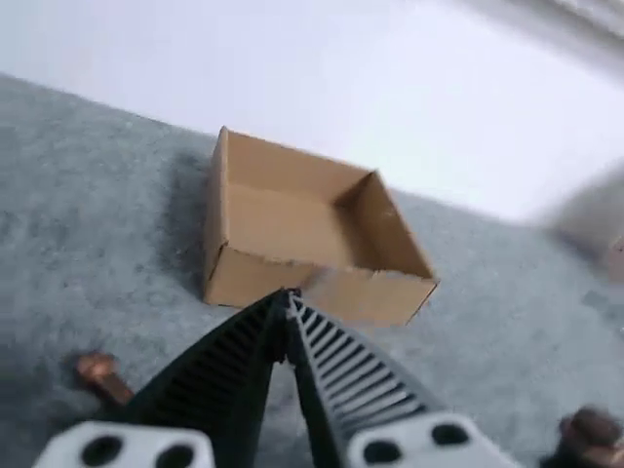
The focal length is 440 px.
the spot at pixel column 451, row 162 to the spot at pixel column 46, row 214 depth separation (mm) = 223
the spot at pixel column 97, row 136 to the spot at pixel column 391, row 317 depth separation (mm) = 60
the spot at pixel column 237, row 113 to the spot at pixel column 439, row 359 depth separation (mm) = 124
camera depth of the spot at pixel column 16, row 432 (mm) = 181
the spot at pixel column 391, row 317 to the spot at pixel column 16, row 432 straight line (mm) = 222
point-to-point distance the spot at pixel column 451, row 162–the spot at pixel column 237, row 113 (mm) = 247
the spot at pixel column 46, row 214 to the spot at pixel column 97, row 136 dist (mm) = 112
